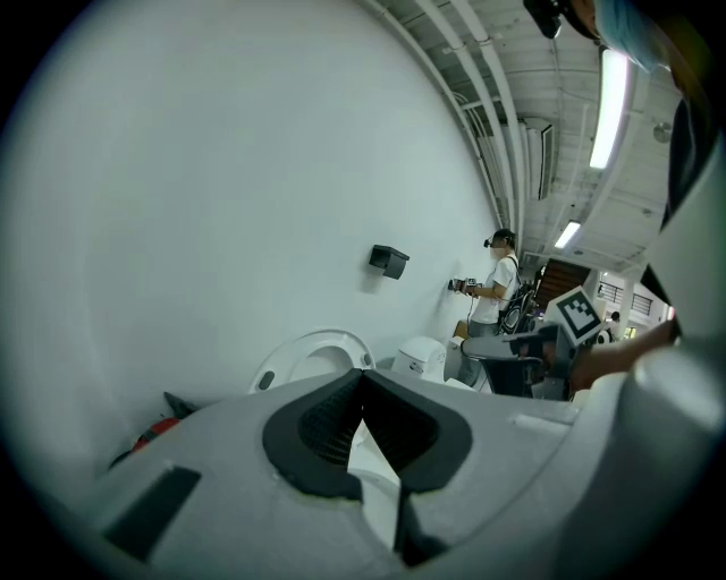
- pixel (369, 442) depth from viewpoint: 45 centimeters
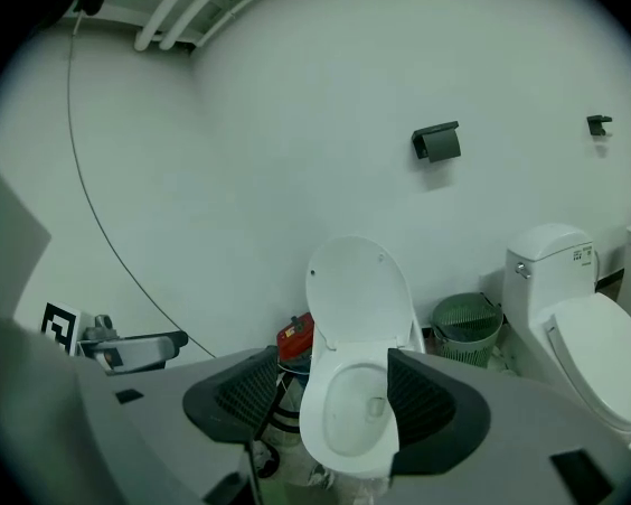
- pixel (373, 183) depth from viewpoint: 73 centimeters
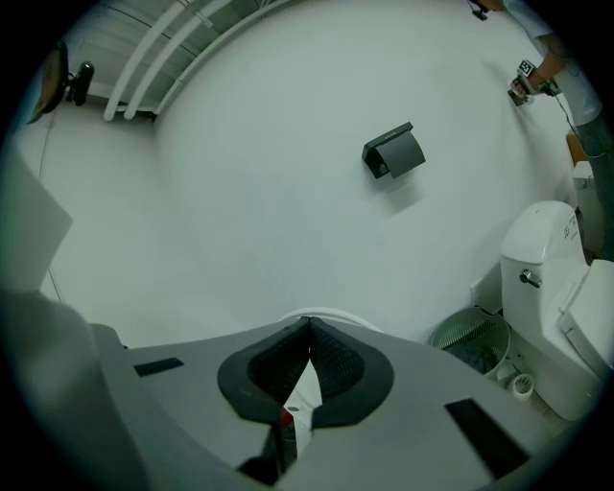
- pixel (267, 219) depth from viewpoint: 61 centimeters
